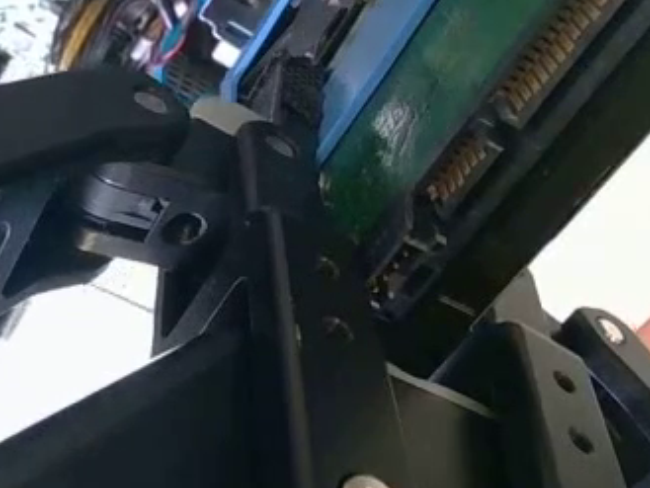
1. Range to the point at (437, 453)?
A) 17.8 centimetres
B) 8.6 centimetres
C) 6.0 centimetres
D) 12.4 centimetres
B)
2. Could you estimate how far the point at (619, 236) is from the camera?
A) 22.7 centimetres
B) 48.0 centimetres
B)
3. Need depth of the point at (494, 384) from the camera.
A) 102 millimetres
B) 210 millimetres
A)
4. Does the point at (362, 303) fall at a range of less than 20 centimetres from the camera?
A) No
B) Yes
B)
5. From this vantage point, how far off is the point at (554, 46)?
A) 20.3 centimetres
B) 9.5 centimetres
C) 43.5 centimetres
B)
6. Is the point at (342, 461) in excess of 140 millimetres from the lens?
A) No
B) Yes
A)
